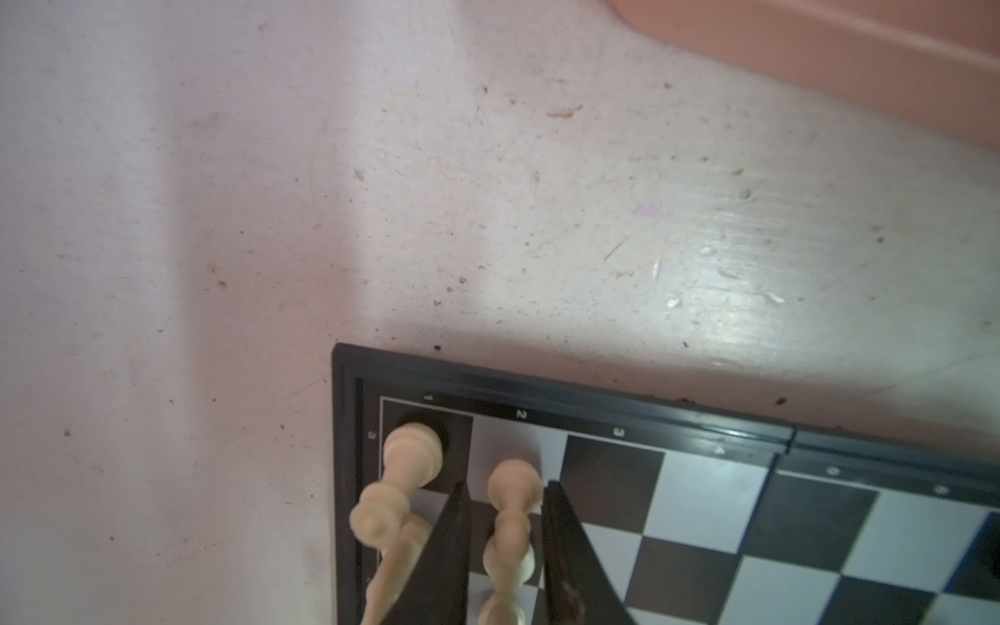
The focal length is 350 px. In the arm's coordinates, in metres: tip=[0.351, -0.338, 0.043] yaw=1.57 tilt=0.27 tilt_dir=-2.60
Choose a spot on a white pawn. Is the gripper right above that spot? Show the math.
White pawn: pixel (411, 452)
Where the gripper would land: (499, 509)
Gap right in the picture: about -0.024 m
Gap up in the picture: about 0.013 m
Picture right, in the arm's axes = (cos(yaw), sin(yaw)) = (cos(1.57), sin(1.57)) = (0.001, 1.000)
Picture up, in the arm's axes = (-sin(yaw), cos(yaw)) = (-1.000, 0.001)
Move = gap right * picture right + gap up * picture up = -0.024 * (0.001, 1.000) + 0.013 * (-1.000, 0.001) = (-0.013, -0.024) m
New position = tip + move = (0.351, -0.338) + (-0.013, -0.024) = (0.338, -0.362) m
Distance to move = sqrt((-0.013)^2 + (-0.024)^2) = 0.027 m
Lined up (within 0.02 m)? 0.027 >= 0.02, so no
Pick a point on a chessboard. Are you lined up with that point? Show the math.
Chessboard: pixel (748, 519)
Where the gripper would land: (499, 509)
Gap right in the picture: about 0.070 m
Gap up in the picture: about -0.007 m
Picture right, in the arm's axes = (cos(yaw), sin(yaw)) = (cos(1.57), sin(1.57)) = (0.001, 1.000)
Picture up, in the arm's axes = (-sin(yaw), cos(yaw)) = (-1.000, 0.001)
Move = gap right * picture right + gap up * picture up = 0.070 * (0.001, 1.000) + (-0.007) * (-1.000, 0.001) = (0.007, 0.070) m
New position = tip + move = (0.351, -0.338) + (0.007, 0.070) = (0.358, -0.268) m
Distance to move = sqrt(0.007^2 + 0.070^2) = 0.070 m
Lined up (within 0.02 m)? 0.070 >= 0.02, so no
